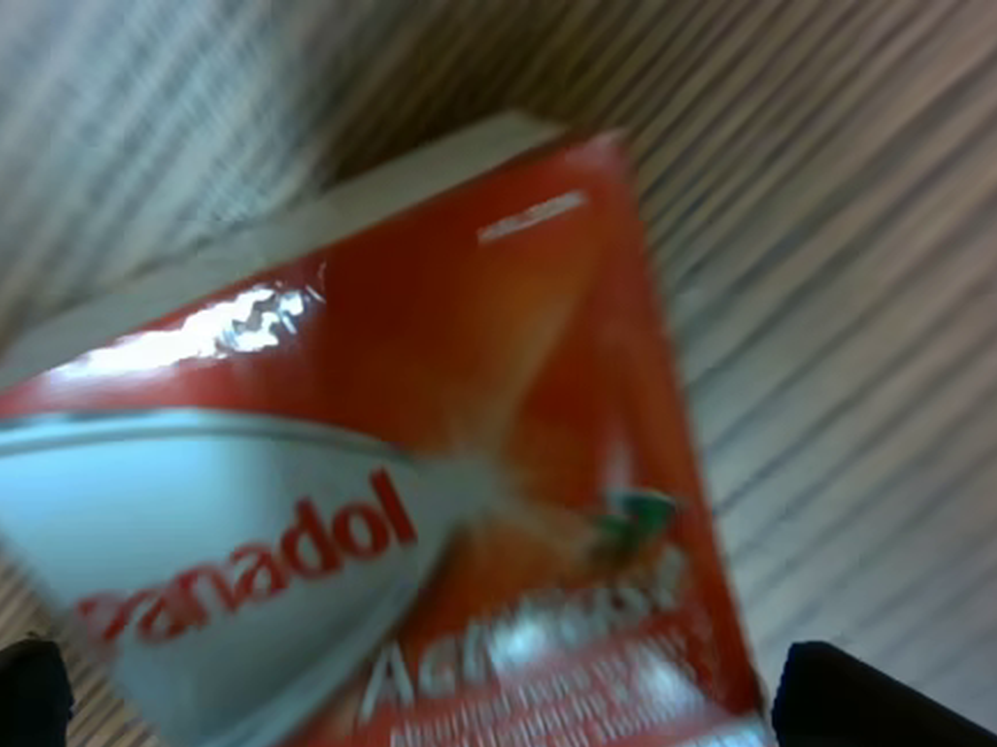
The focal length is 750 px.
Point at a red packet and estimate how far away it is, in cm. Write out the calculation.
Location: (318, 463)
Endpoints: (45, 597), (688, 434)
Size in the image = sqrt((688 - 45)**2 + (597 - 434)**2) = 663 px
Actual size ~ 6.7 cm
Distance from the camera = focal length * actual size / size in the image = 750 * 6.7 / 663 = 7.6 cm
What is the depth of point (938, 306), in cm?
10.4
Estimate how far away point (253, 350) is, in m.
0.068
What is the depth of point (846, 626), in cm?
12.7
